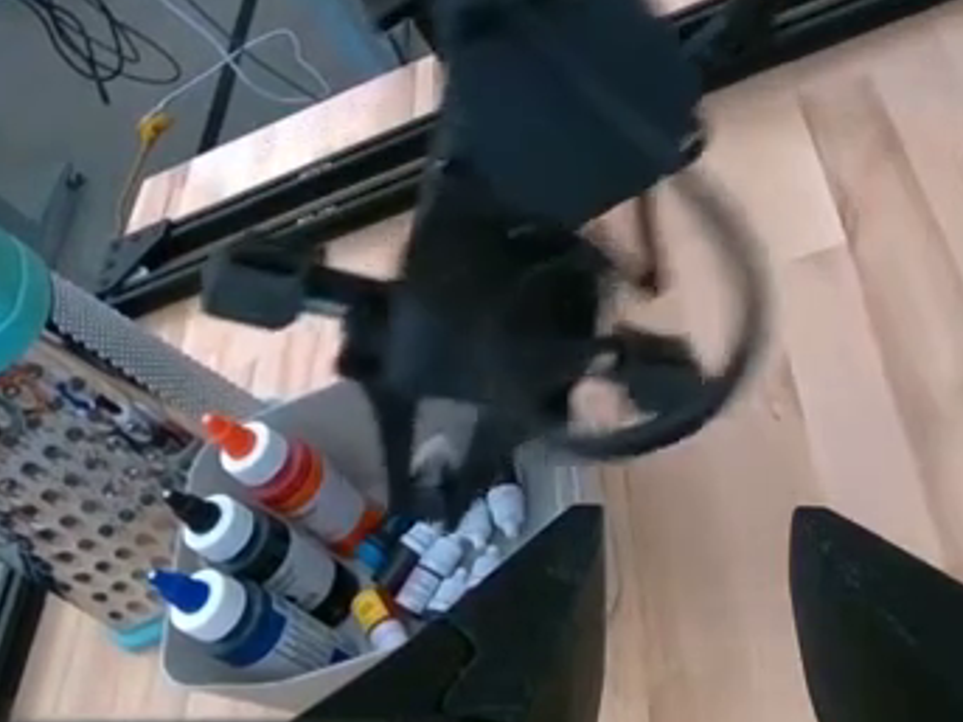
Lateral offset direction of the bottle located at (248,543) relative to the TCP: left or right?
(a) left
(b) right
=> a
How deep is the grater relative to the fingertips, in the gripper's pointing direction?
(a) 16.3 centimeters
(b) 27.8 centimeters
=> b
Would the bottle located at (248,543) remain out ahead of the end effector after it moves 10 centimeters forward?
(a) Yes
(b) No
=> a
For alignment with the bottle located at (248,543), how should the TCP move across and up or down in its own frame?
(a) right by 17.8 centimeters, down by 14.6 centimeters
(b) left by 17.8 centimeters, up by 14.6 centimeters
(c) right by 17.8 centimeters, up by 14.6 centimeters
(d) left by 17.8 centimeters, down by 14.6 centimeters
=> d
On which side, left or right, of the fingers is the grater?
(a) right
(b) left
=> b
